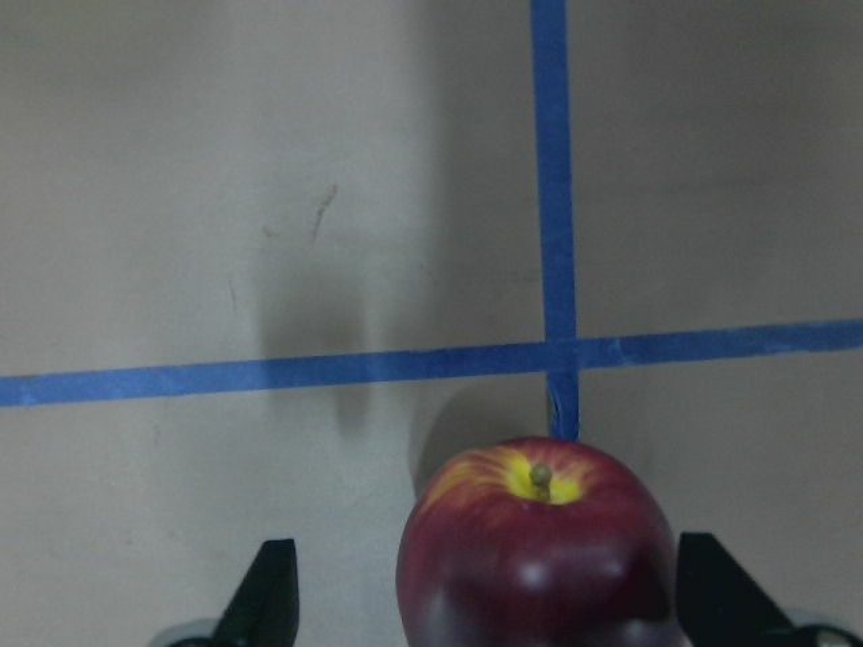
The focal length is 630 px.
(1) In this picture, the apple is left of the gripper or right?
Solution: right
